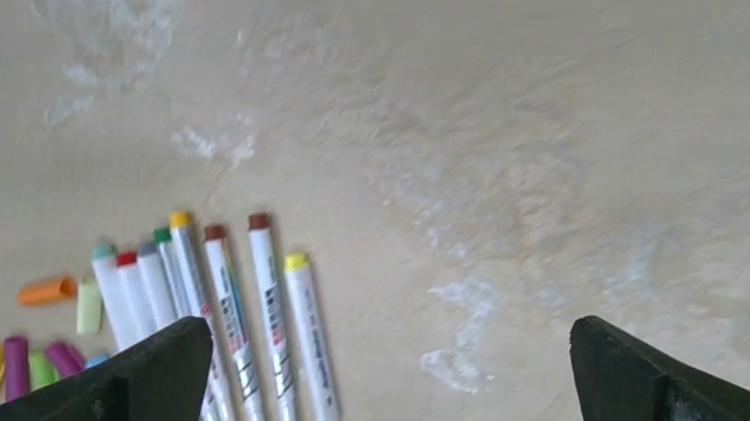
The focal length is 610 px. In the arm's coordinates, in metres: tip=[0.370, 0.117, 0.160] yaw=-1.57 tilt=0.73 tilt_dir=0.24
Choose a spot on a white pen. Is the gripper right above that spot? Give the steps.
White pen: at (259, 221)
Where the gripper would land: (455, 239)
Error right in the image ≈ -0.097 m
Error up in the image ≈ 0.008 m
Image right, in the arm's axes = (cos(yaw), sin(yaw)) = (cos(-1.57), sin(-1.57)) = (0.001, -1.000)
Image up, in the arm's axes = (-sin(yaw), cos(yaw)) = (1.000, 0.001)
Move = error right · image right + error up · image up = -0.097 · (0.001, -1.000) + 0.008 · (1.000, 0.001) = (0.008, 0.097) m
Target = tip + move = (0.370, 0.117) + (0.008, 0.097) = (0.378, 0.214) m
Distance to move = √(0.008² + 0.097²) = 0.097 m
Lined up (within 0.02 m)? 0.097 ≥ 0.02, so no
